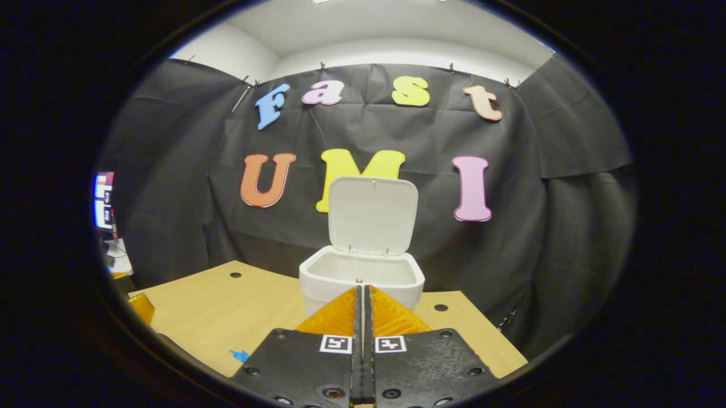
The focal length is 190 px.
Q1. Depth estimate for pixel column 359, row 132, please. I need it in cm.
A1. approximately 72.7 cm

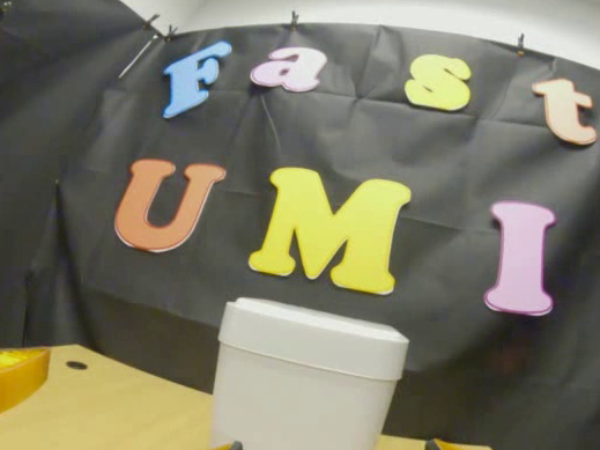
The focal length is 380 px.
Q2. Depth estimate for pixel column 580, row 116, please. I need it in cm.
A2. approximately 79.8 cm

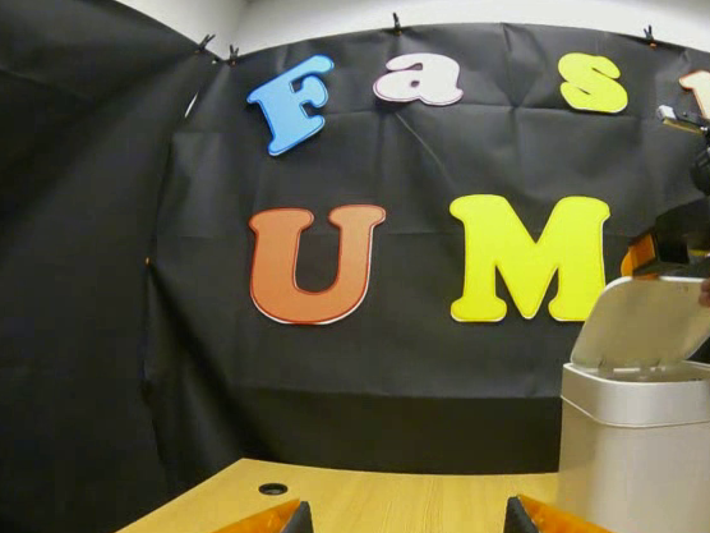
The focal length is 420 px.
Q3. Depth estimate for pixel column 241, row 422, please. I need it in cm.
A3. approximately 74.0 cm

